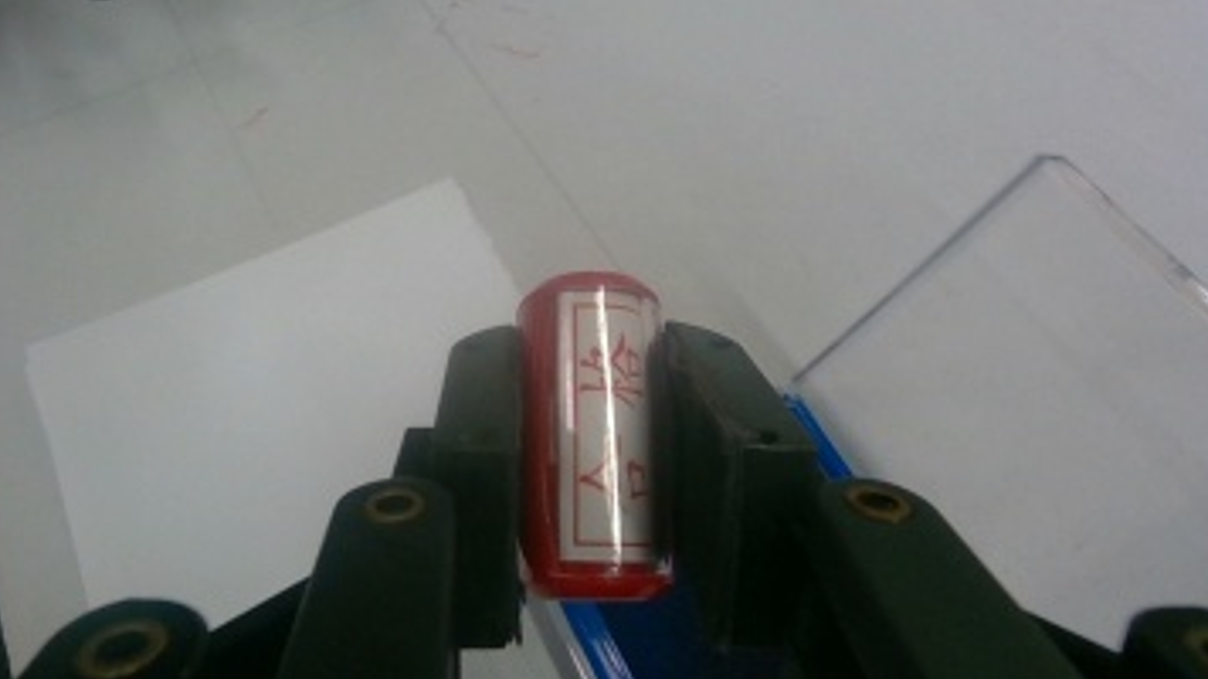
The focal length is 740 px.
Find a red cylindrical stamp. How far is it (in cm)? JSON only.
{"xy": [588, 317], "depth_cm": 9.6}
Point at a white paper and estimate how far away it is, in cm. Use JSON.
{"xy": [232, 398], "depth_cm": 21.7}
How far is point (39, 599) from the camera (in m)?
0.192
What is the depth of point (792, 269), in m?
0.237
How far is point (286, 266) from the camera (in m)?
0.239
